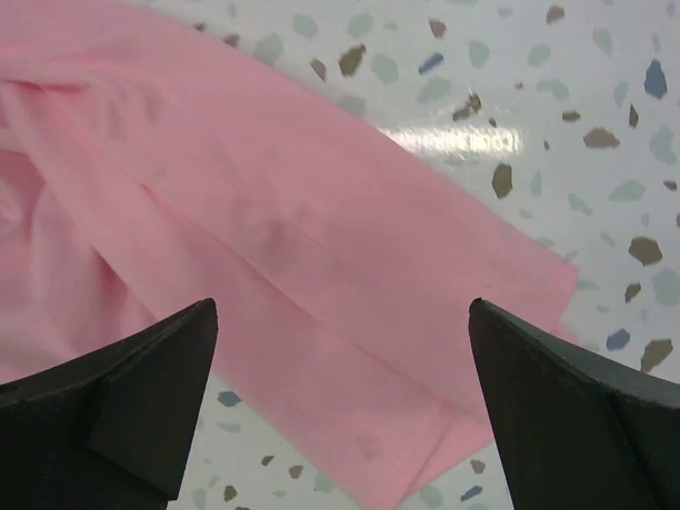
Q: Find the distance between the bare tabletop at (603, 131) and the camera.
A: 10.0 inches.
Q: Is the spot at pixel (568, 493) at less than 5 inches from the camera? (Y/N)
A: Y.
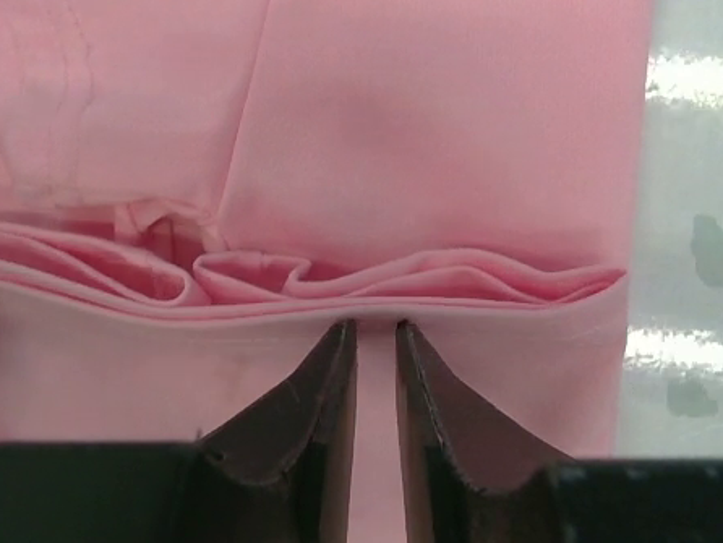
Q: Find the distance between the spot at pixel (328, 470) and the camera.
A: 3.2 inches.
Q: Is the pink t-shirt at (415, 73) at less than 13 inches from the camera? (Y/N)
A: Y.
